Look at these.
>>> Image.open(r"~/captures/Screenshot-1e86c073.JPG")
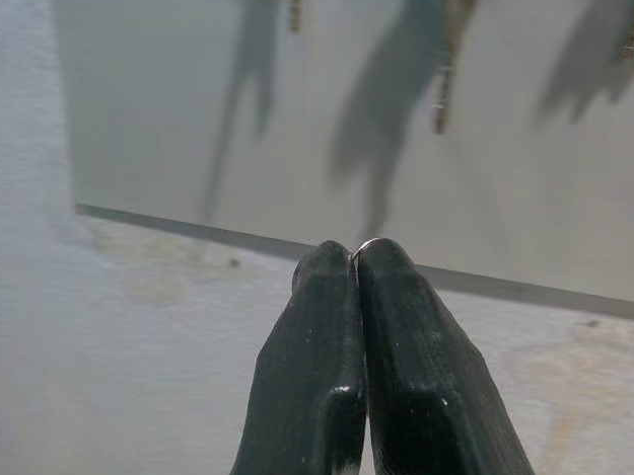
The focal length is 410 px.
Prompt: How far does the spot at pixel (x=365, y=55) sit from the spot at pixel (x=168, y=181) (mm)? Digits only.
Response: 109

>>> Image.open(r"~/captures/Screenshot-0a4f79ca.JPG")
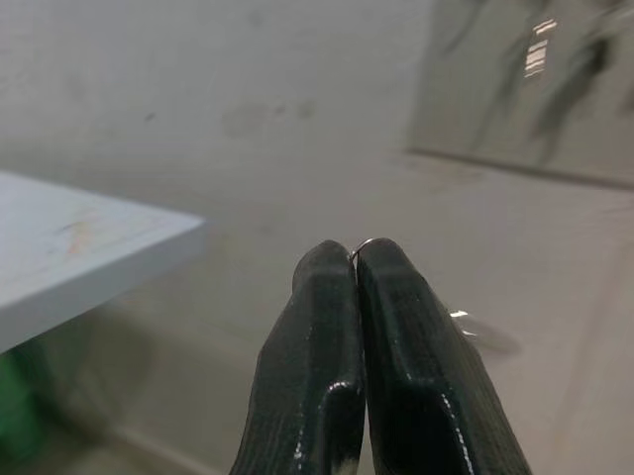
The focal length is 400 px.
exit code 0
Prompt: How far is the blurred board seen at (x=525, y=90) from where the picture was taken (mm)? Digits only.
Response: 427

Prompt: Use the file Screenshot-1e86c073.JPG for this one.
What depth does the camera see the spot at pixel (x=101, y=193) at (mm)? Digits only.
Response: 213

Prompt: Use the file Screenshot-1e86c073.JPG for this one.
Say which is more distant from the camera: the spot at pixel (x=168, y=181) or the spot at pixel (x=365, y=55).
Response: spot at pixel (x=168, y=181)

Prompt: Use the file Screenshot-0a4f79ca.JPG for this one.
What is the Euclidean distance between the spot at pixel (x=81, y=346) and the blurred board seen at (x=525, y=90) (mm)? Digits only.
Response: 983

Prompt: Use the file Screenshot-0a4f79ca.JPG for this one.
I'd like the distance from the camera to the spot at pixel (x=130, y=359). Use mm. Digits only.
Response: 864

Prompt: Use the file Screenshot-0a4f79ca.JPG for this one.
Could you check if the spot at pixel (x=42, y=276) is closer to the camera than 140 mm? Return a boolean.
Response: false

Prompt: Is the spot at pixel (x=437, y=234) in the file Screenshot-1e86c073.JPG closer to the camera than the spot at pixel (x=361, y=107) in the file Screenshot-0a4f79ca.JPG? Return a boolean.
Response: true

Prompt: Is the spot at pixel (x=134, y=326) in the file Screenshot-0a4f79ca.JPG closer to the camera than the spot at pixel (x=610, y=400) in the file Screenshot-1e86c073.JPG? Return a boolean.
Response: false

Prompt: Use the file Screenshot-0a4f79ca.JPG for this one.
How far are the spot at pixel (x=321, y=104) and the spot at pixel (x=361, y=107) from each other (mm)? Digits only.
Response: 55

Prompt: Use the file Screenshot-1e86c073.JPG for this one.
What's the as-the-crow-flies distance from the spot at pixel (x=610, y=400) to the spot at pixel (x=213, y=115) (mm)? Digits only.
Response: 225

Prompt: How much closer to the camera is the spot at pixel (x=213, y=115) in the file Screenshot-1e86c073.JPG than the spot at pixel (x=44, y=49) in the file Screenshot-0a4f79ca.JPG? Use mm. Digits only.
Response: 653

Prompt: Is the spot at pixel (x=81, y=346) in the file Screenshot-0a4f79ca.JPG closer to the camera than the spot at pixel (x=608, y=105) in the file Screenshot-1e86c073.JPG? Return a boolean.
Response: false

